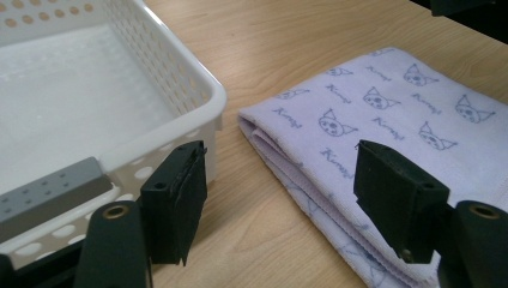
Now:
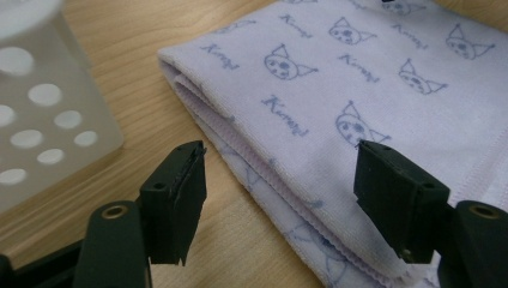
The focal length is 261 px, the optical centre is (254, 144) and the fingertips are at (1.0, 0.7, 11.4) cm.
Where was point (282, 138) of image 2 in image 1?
[336, 179]
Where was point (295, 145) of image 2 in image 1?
[346, 185]
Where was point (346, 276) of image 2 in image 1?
[386, 281]
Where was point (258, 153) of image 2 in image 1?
[320, 189]
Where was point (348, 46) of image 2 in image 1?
[379, 110]
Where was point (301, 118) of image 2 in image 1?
[348, 165]
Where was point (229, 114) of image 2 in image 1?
[298, 161]
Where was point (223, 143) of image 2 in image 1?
[289, 180]
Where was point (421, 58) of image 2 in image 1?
[436, 121]
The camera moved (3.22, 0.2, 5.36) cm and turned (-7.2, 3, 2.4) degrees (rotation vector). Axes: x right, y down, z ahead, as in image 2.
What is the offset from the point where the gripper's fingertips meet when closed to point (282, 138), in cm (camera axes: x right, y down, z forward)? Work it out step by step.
Match in image 1: (336, 179)
Lens distortion: small
With the camera's turn undone = (336, 179) rotated by (7.2, -3, -2.4) degrees = (321, 143)
Shift in x = 321 - 282 = 39 px
Pixels from centre = 321 - 254 = 67 px
Depth = (focal length · move right - pixels from centre · move ahead) / shift = (261 · 3.22 - 67 · 5.36) / 39 = (840.42 - 359.12) / 39 = 481.3 / 39 = 12.3 cm
Right of the camera = (x - centre x) · depth / focal length = (282 - 254) · 12.3 / 261 = 1.3 cm
Down from the camera = (y - centre y) · depth / focal length = (138 - 144) · 12.3 / 261 = -0.3 cm
Offset = (right, down, depth) - fingertips = (1.3, -0.3, 12.3) - (1.0, 0.7, 11.4) = (0.3, -1.0, 0.9) cm
Between the fingers? maybe
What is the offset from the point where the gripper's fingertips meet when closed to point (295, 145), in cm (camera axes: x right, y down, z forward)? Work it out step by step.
Match in image 1: (346, 185)
Lens distortion: small
With the camera's turn undone = (346, 185) rotated by (7.2, -3, -2.4) degrees = (331, 148)
Shift in x = 331 - 295 = 36 px
Pixels from centre = 331 - 254 = 77 px
Depth = (focal length · move right - pixels from centre · move ahead) / shift = (261 · 3.22 - 77 · 5.36) / 36 = (840.42 - 412.72) / 36 = 427.7 / 36 = 11.9 cm
Right of the camera = (x - centre x) · depth / focal length = (295 - 254) · 11.9 / 261 = 1.9 cm
Down from the camera = (y - centre y) · depth / focal length = (145 - 144) · 11.9 / 261 = 0.0 cm
Offset = (right, down, depth) - fingertips = (1.9, 0.0, 11.9) - (1.0, 0.7, 11.4) = (0.9, -0.7, 0.5) cm
Between the fingers? maybe
